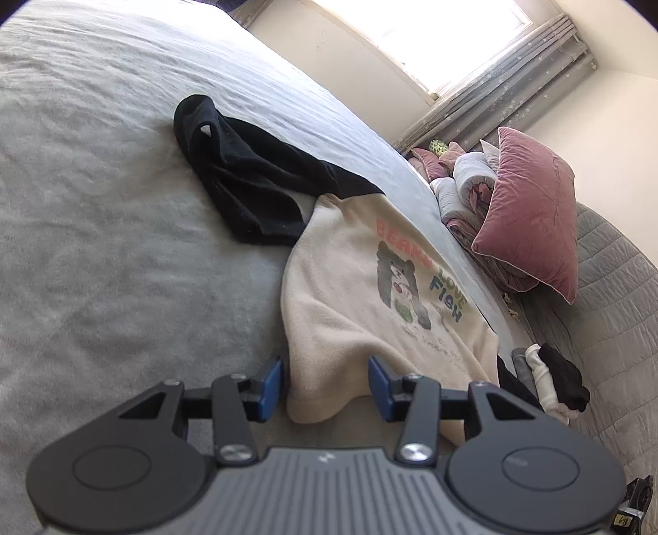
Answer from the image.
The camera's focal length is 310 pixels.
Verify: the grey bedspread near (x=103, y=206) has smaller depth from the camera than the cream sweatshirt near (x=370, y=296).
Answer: Yep.
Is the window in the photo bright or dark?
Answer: Very bright, nearly white
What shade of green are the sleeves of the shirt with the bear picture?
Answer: They're black, not green
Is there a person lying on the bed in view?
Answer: No, nobody is visible on the bed.
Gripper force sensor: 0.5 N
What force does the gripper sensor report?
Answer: 0.5 N
